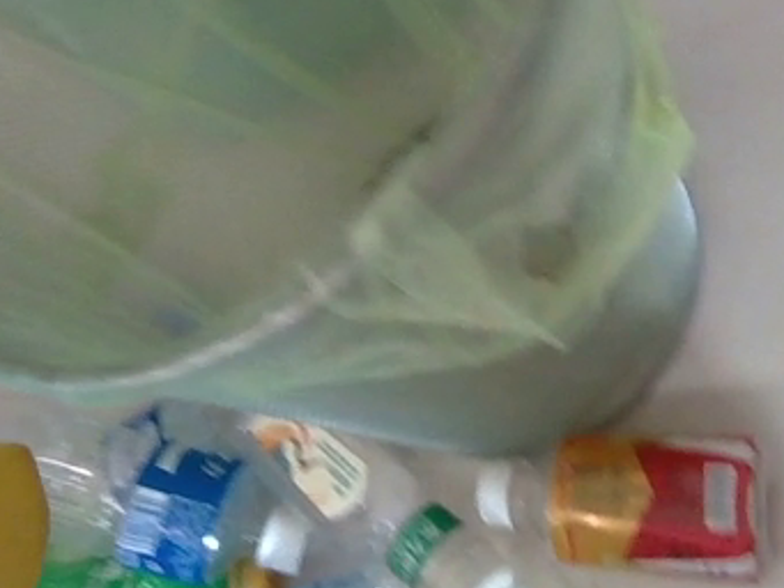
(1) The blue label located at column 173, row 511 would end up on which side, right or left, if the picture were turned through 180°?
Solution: Right
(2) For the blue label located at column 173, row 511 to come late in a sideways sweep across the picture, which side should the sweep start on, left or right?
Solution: Right
